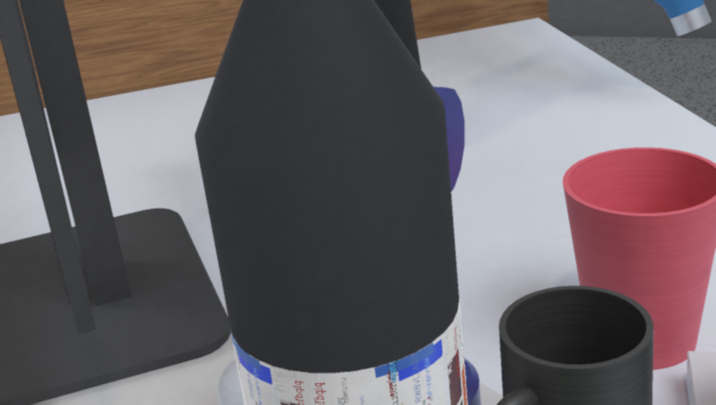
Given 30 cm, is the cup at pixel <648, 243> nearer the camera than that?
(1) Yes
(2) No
2
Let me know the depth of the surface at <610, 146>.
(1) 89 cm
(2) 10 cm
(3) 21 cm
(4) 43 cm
1
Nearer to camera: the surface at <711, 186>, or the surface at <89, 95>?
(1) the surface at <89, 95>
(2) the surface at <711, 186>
2
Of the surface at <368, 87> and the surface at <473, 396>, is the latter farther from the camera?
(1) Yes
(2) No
1
